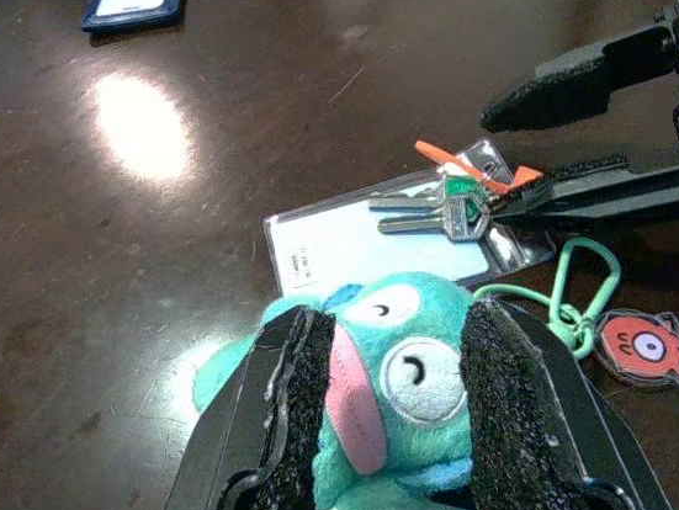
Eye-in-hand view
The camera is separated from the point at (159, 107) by 29.6 centimetres.
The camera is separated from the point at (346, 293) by 18.0 centimetres.
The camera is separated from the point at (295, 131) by 26.1 centimetres.
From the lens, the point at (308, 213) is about 22.2 centimetres away.
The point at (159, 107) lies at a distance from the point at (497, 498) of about 28.1 centimetres.
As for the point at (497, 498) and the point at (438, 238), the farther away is the point at (438, 238).
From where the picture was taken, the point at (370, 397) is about 12.7 centimetres away.
